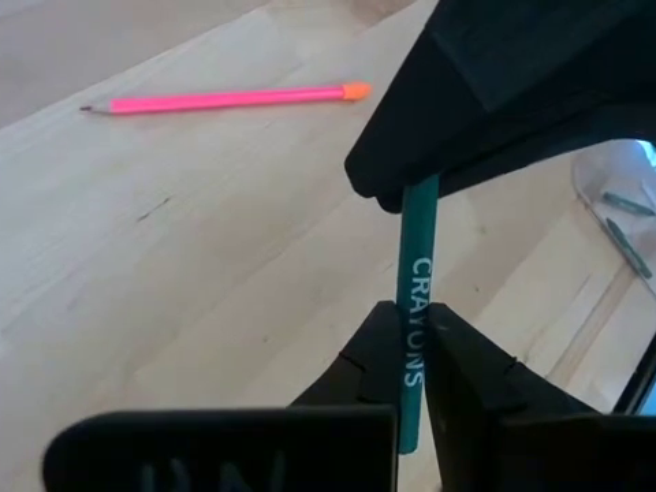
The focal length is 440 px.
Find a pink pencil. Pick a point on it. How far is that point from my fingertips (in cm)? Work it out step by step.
Where the fingertips would meet: pixel (418, 328), depth ≈ 11.0 cm
Pink pencil: pixel (353, 90), depth ≈ 32.9 cm
Ahead = object depth - fingertip depth = 32.9 - 11.0 = 21.9 cm
Right of the fingertips ≈ -2.8 cm
Down from the fingertips ≈ -13.8 cm
Straight-line distance = √(ahead² + right² + down²) = √(21.9² + (-2.8)² + (-13.8)²) = 26.0 cm
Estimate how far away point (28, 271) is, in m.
0.23
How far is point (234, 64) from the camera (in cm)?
29.2
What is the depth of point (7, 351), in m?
0.22
